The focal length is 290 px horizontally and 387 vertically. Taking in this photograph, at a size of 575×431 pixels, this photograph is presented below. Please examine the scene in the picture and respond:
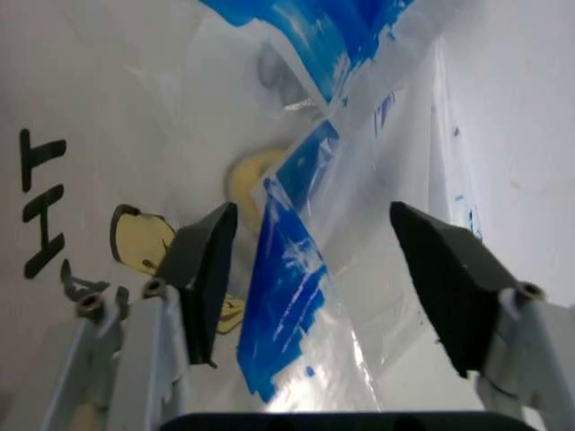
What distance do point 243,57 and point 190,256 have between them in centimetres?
19.7

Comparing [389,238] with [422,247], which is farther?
[389,238]

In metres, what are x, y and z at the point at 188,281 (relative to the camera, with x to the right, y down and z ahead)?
(-0.029, 0.015, 0.091)

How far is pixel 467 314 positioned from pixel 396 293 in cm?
18.6

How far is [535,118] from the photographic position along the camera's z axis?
22.2 cm

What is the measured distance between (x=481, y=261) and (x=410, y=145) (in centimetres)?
17.4

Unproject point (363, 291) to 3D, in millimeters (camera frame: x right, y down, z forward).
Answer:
(76, 52, 275)

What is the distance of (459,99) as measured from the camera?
0.797ft

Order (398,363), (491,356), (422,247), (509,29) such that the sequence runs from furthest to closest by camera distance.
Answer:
(398,363), (509,29), (422,247), (491,356)

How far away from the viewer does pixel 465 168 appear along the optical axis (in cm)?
24.5

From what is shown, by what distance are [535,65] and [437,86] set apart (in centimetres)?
6.7

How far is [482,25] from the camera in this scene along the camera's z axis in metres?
0.232

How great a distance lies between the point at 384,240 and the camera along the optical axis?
265 mm

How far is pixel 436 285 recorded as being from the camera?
112 millimetres

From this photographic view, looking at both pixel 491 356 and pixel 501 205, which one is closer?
pixel 491 356

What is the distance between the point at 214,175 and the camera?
0.977 feet

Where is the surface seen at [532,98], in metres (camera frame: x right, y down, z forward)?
(0.193, -0.069, 0.222)

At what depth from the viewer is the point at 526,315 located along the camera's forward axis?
3.04 inches

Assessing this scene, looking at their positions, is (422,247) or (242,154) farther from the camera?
(242,154)

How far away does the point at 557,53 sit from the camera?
0.213 metres

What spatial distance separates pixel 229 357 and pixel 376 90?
22.1 centimetres

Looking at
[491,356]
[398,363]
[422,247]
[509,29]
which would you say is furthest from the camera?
[398,363]

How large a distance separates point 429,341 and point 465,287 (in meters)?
0.204
